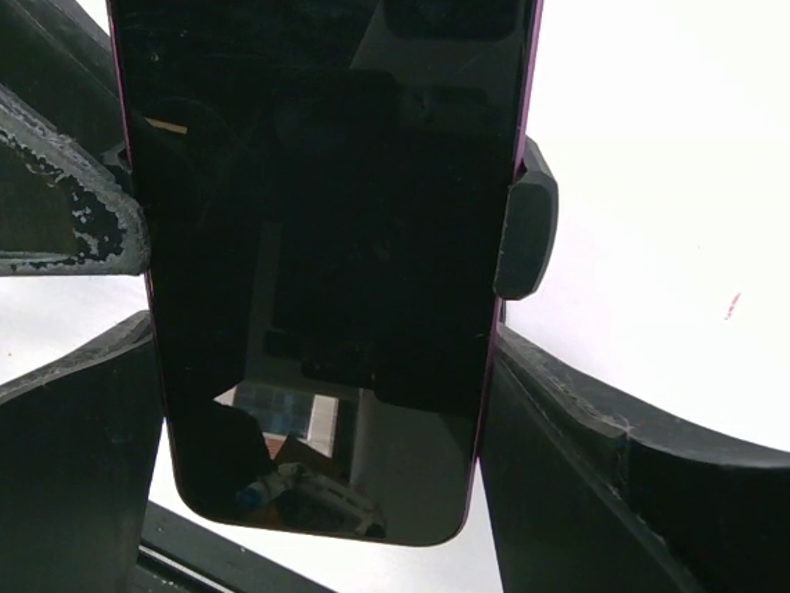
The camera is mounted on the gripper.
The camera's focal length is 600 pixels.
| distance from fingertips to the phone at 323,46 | 0.075 m |
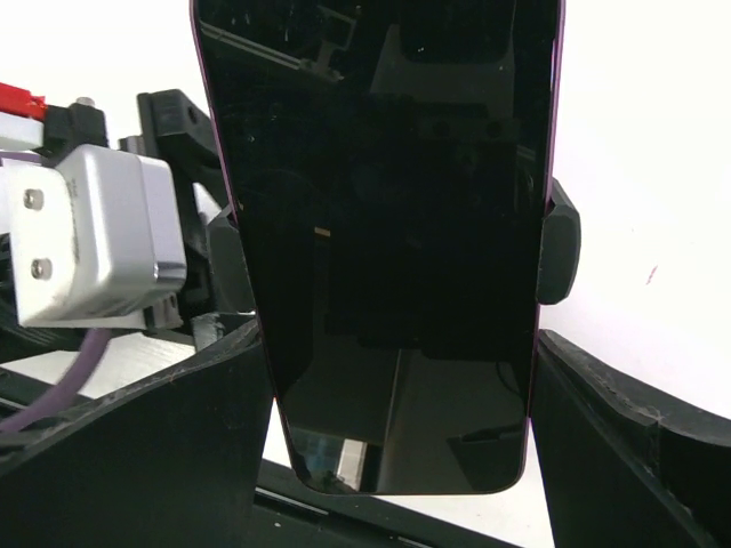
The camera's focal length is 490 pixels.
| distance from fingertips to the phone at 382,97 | 0.079 m |
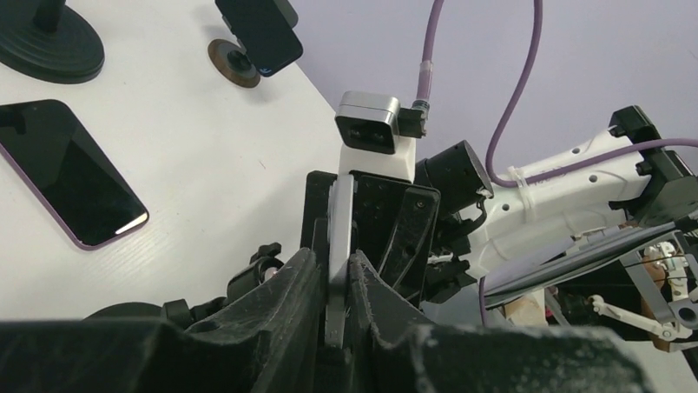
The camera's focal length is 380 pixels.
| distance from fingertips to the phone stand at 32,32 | 0.423 m |
